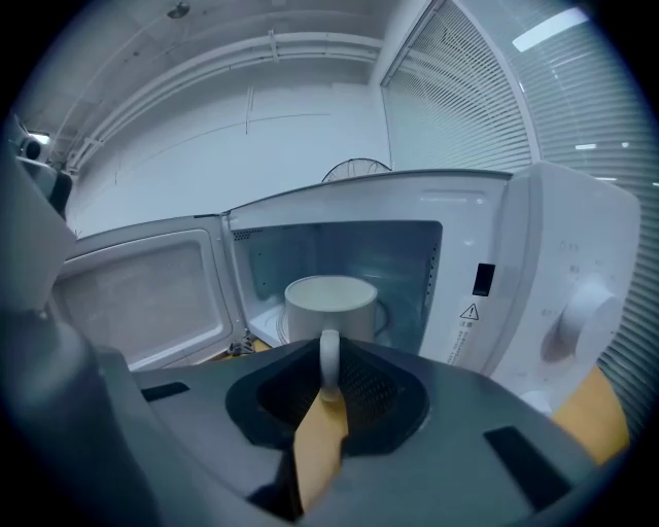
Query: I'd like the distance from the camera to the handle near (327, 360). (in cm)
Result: approximately 9.4 centimetres
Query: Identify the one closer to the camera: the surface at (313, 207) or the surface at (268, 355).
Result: the surface at (268, 355)
